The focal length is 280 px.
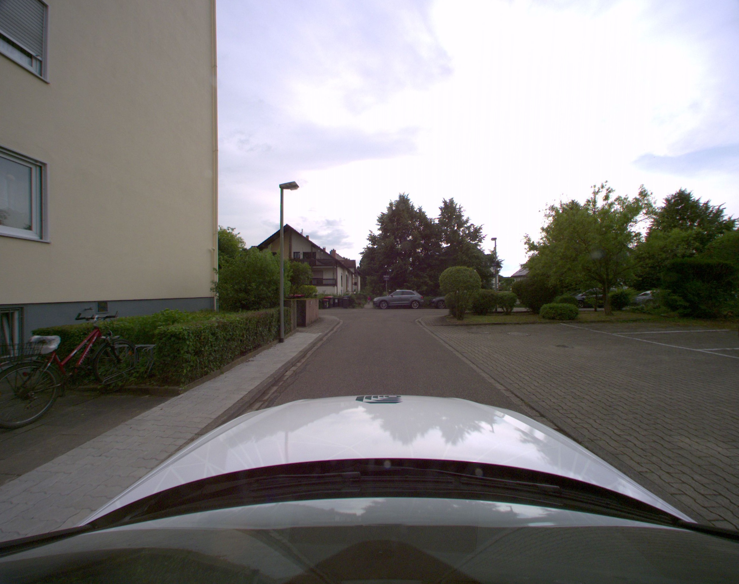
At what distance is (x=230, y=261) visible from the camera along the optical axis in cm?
812

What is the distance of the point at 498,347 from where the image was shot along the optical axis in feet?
24.6

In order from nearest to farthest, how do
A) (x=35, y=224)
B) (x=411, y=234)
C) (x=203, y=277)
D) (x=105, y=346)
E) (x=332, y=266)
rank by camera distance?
(x=105, y=346) → (x=35, y=224) → (x=203, y=277) → (x=411, y=234) → (x=332, y=266)

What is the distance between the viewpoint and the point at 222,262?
858 centimetres

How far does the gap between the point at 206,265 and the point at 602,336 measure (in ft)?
43.8

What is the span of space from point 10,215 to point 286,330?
5.95 meters

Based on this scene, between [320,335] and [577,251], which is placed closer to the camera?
[320,335]

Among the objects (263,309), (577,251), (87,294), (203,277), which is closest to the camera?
(87,294)

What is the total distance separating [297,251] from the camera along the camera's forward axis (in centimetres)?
4072

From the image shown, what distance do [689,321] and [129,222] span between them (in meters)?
19.5

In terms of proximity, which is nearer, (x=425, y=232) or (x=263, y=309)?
(x=263, y=309)

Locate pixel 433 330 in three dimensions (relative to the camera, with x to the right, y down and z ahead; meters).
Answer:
(2.29, 1.52, 10.72)

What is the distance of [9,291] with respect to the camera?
435 centimetres

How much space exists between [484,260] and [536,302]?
10.7 metres

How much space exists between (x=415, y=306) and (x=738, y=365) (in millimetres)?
17783

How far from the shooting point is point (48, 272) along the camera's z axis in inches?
191

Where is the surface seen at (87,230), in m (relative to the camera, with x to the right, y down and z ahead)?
(-5.72, -1.17, 5.51)

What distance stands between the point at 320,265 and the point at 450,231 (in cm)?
2036

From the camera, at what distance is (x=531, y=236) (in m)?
16.8

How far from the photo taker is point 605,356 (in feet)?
21.5

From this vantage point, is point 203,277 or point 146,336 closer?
point 146,336

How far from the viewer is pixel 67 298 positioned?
5144 mm

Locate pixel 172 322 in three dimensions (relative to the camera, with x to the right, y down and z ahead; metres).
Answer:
(-3.54, 0.56, 4.85)
